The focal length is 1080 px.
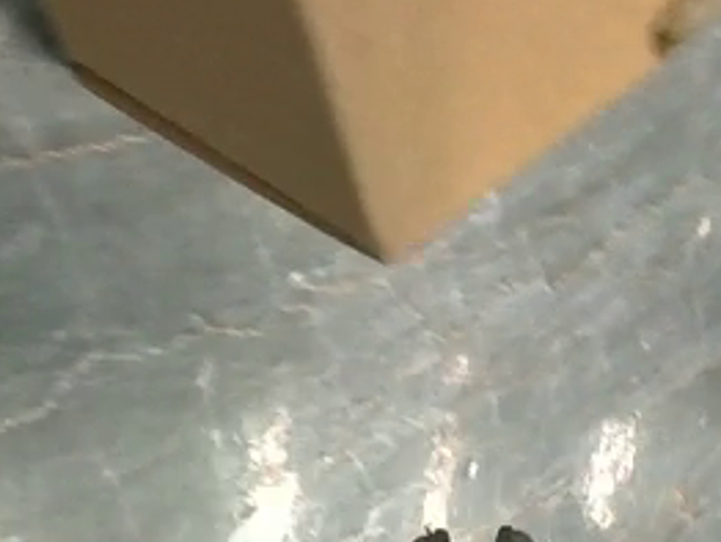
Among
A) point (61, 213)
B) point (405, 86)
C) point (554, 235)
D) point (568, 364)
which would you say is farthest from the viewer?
point (568, 364)

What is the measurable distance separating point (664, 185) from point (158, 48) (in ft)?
0.476

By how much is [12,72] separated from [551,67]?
0.067m

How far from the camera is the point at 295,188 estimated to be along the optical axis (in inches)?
3.86

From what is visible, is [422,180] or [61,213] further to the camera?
[61,213]

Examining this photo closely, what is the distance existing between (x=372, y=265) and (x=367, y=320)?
10mm

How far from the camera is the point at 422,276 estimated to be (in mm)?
189

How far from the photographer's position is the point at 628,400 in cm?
25.2

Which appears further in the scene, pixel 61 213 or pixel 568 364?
pixel 568 364

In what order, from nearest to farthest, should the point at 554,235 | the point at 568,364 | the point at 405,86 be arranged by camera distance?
the point at 405,86 < the point at 554,235 < the point at 568,364

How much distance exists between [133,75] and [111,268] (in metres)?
0.039

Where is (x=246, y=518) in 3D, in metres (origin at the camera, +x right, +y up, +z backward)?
(-0.020, -0.043, -0.185)

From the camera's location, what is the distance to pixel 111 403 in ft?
0.518

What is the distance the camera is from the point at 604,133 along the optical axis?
0.673ft

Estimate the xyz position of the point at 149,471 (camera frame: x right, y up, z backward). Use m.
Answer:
(-0.032, -0.031, -0.167)

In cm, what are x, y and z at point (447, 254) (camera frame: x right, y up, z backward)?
(1.5, 0.3, -19.1)

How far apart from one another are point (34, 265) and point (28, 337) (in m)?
0.010

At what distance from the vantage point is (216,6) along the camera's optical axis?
0.089 metres

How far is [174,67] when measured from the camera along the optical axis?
0.346 ft

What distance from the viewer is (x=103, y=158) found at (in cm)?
14.3

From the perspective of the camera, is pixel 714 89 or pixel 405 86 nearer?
pixel 405 86

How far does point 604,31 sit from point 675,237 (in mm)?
148

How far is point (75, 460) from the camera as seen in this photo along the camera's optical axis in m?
0.158
